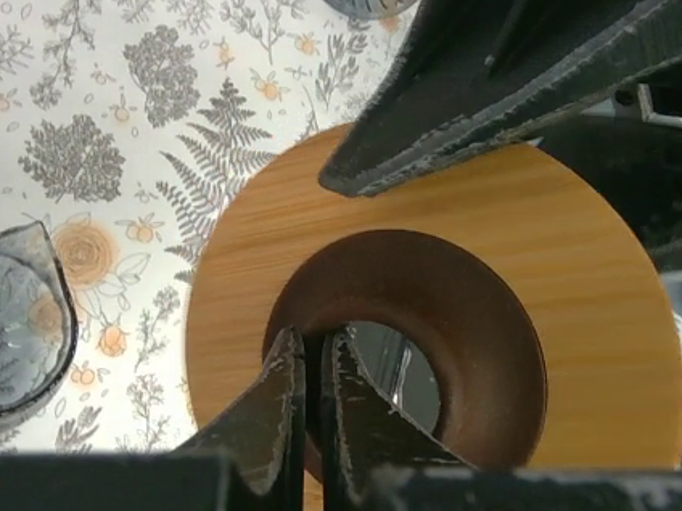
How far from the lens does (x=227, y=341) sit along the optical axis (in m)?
0.160

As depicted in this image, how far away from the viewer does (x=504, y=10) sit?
0.429 feet

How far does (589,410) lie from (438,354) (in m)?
0.037

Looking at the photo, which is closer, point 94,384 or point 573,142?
point 573,142

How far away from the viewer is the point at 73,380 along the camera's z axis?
373 mm

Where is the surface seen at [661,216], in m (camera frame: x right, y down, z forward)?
(0.073, -0.009, 0.144)

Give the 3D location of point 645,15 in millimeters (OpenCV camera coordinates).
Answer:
(49, -39, 102)

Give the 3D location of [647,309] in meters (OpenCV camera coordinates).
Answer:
(0.061, 0.011, 0.127)

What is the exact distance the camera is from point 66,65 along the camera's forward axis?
1.300 ft

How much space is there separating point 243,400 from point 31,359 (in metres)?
0.313

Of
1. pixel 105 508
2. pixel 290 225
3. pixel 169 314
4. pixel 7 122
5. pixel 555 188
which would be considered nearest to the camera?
pixel 105 508

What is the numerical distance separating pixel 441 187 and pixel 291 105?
0.380m

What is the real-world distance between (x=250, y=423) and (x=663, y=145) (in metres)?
0.125

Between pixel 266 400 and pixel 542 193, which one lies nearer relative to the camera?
pixel 266 400

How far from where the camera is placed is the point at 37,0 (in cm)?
39.1

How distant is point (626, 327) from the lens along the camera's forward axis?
12.9 centimetres

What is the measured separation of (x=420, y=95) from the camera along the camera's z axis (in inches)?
5.12

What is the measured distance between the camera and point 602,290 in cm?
12.9

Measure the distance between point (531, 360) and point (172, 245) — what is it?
327 millimetres

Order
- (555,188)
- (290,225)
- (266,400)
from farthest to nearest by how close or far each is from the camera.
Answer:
(290,225) → (555,188) → (266,400)

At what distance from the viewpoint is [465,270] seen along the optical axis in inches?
5.52

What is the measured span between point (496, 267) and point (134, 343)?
12.36 inches

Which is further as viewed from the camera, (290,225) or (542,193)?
(290,225)
